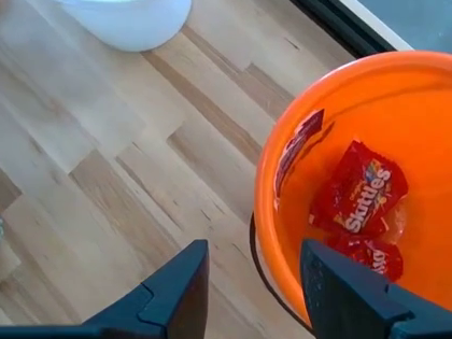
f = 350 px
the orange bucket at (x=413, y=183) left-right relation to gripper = Right.
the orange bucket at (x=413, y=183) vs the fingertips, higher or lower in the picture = Higher.
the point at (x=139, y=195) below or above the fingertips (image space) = Above.
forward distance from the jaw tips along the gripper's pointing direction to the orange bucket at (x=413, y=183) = 178 mm.
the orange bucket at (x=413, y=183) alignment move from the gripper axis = 144 mm right; 38 mm down.
